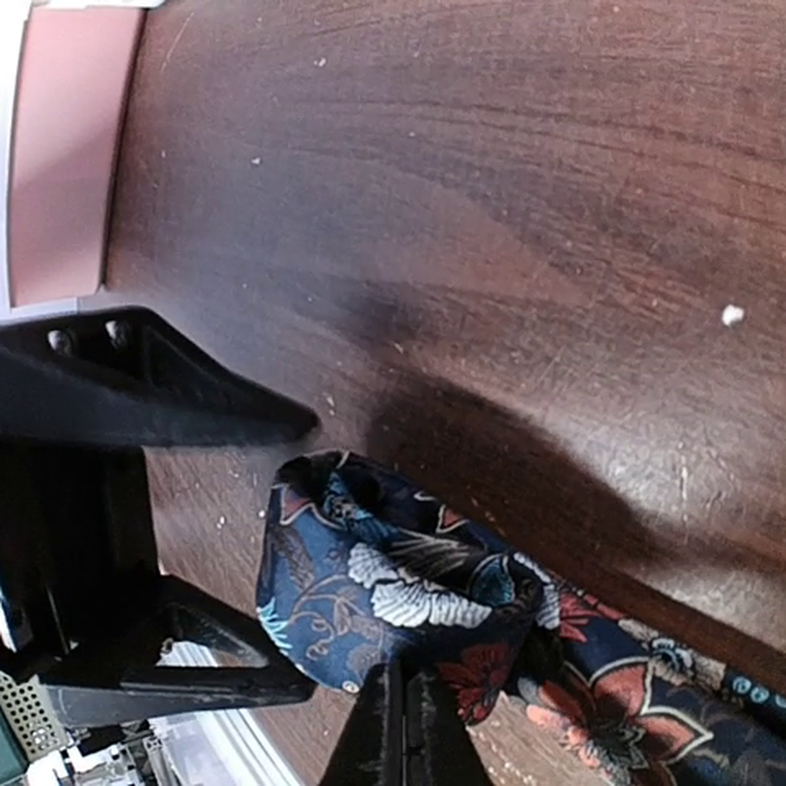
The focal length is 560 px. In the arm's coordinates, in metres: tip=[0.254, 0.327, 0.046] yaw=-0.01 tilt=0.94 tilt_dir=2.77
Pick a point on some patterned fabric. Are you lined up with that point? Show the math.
Patterned fabric: pixel (377, 573)
Going straight down, the gripper lands at: (520, 626)
Offset right in the image ~ -0.005 m
Offset up in the image ~ 0.022 m
Image right, in the arm's axes = (cos(yaw), sin(yaw)) = (cos(-0.01), sin(-0.01)) = (1.000, -0.010)
Image up, in the arm's axes = (-sin(yaw), cos(yaw)) = (0.010, 1.000)
Move = offset right * image right + offset up * image up = -0.005 * (1.000, -0.010) + 0.022 * (0.010, 1.000) = (-0.005, 0.022) m
Goal = tip + move = (0.254, 0.327) + (-0.005, 0.022) = (0.249, 0.349) m
Distance to move = sqrt((-0.005)**2 + 0.022**2) = 0.023 m
Lined up (within 0.02 m)? 0.023 >= 0.02, so no
